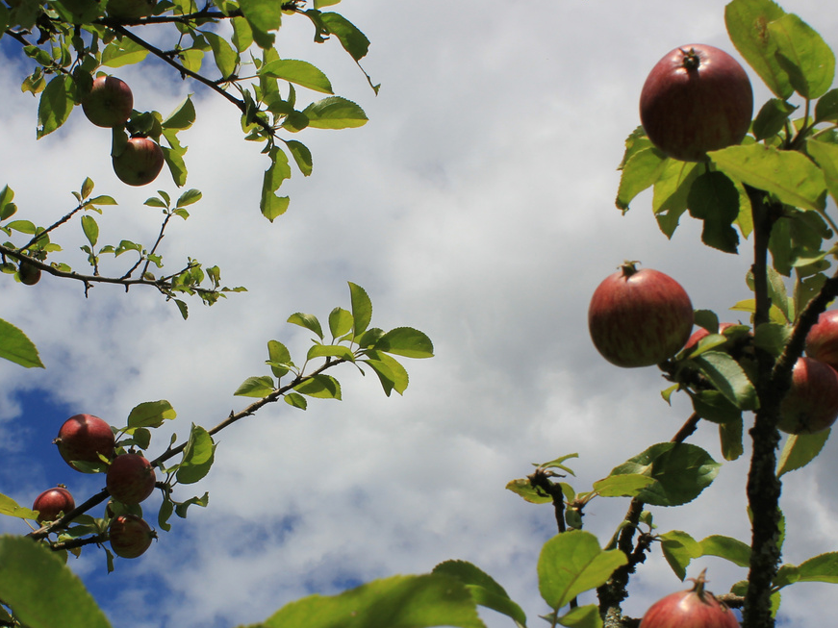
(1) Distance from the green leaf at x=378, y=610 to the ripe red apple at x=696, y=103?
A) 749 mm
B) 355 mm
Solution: B
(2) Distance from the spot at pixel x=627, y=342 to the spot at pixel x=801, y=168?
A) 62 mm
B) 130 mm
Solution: B
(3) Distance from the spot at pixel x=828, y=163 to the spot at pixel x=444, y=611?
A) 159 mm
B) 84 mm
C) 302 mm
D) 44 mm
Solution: C
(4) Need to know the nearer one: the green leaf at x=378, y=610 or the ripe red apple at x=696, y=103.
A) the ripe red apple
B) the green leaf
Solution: B
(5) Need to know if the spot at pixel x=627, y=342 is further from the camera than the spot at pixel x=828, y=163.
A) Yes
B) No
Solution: A
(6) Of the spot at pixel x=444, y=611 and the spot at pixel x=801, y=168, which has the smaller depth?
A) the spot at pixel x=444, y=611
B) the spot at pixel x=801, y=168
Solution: A
